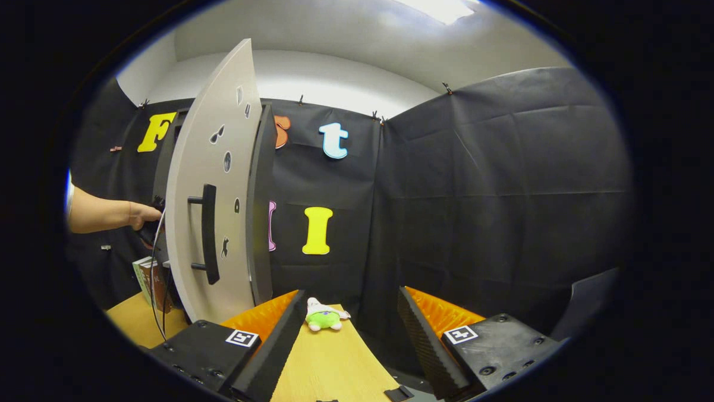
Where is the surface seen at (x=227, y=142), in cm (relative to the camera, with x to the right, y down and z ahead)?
(-24.4, -12.8, 28.5)

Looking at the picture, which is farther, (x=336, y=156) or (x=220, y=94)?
(x=336, y=156)

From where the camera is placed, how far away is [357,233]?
4.036 ft

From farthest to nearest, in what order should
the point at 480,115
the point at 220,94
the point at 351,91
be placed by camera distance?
the point at 351,91, the point at 480,115, the point at 220,94

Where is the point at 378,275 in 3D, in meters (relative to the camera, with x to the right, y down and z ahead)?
(0.139, 0.536, 1.117)

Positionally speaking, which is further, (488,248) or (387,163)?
(387,163)

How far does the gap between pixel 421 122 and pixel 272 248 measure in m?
1.165

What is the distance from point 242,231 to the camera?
42.8 centimetres

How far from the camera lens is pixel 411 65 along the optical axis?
1.527 meters

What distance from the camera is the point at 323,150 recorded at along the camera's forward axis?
1144 millimetres

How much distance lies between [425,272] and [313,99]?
4.661 feet

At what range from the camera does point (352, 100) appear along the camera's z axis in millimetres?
1370

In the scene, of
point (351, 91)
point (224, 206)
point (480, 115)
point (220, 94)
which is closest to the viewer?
point (220, 94)

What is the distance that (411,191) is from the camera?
98.3 cm

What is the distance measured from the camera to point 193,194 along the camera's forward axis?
18.2 centimetres

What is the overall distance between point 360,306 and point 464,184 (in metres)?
1.180

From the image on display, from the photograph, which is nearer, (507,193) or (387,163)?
(507,193)

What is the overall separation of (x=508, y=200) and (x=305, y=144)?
109.6 cm

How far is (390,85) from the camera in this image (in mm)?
1638

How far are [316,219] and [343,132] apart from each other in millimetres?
676

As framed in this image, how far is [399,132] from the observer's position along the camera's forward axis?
44.70 inches

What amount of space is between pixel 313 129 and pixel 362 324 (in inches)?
63.46

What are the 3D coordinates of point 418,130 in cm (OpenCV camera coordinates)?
(35.0, -45.3, 97.4)
